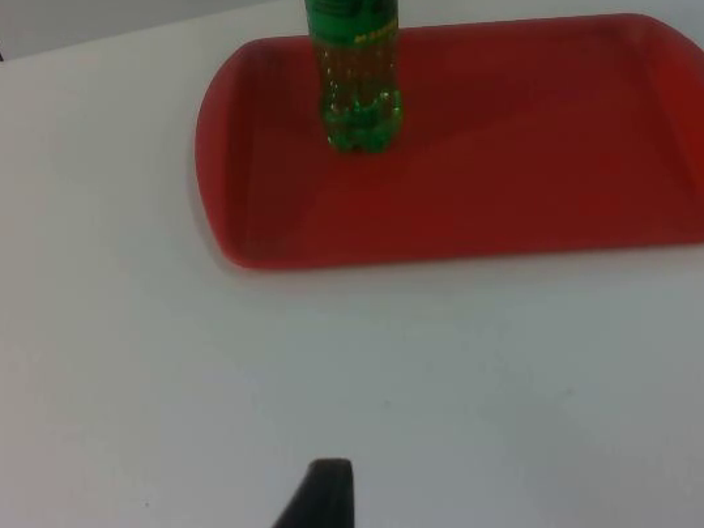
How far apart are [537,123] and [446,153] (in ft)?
0.249

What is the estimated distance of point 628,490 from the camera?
0.409m

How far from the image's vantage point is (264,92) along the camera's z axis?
2.128 ft

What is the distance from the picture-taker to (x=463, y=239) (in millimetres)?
528

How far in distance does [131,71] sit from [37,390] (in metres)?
0.315

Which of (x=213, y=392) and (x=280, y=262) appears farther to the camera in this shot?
(x=280, y=262)

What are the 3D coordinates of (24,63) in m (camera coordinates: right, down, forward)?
(-0.278, -0.170, 0.702)

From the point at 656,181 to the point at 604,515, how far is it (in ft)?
0.828

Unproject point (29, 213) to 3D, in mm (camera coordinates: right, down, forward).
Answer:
(-226, -35, 576)

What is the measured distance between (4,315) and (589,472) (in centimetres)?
36.6

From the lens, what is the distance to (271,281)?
520 millimetres

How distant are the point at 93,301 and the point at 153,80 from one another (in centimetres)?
23.5

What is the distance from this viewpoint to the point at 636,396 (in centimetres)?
44.6

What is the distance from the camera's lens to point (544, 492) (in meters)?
0.412

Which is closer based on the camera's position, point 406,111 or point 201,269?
point 201,269

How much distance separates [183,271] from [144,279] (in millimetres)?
25

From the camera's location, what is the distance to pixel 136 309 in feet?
1.678

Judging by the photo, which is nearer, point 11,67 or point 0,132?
point 0,132

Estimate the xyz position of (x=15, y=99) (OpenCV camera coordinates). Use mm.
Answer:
(-272, -132, 668)

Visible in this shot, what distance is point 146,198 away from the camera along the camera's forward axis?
22.83 inches

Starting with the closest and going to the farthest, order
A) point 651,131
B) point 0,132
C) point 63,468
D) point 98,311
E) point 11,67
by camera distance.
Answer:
point 63,468 < point 98,311 < point 651,131 < point 0,132 < point 11,67

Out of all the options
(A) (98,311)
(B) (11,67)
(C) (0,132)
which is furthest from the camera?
(B) (11,67)

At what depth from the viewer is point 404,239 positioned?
531 mm
